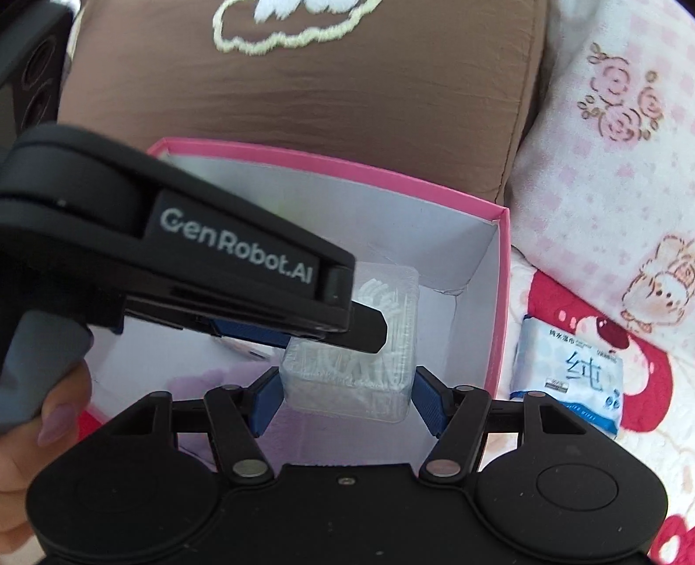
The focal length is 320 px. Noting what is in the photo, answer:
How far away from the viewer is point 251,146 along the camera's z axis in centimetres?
22.0

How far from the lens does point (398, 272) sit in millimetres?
158

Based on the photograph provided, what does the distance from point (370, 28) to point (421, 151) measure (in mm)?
102

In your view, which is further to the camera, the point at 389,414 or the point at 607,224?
the point at 607,224

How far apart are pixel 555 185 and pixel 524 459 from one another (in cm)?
25.6

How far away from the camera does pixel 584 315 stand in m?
0.268

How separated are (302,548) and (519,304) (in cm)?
29.3

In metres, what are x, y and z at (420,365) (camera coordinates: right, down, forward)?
(0.056, 0.063, 0.240)

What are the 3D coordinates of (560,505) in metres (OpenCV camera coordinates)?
(0.036, 0.037, 0.036)

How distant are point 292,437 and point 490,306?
0.511 ft

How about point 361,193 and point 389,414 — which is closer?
point 389,414

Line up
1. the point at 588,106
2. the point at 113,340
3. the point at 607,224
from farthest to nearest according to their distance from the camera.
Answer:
1. the point at 113,340
2. the point at 607,224
3. the point at 588,106

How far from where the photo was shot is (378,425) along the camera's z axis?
21.5cm

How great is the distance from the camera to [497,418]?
0.264 ft

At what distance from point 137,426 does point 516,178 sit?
0.319 m

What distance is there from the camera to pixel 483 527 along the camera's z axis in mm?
37

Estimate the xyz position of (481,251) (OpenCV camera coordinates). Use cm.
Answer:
(9.6, -2.3, 22.1)

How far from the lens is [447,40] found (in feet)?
0.563

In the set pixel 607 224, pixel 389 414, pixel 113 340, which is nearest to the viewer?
pixel 389 414

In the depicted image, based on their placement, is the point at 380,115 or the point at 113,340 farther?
the point at 113,340

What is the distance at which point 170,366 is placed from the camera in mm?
234

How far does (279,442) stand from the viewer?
0.204 meters

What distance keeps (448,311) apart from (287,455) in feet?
0.561
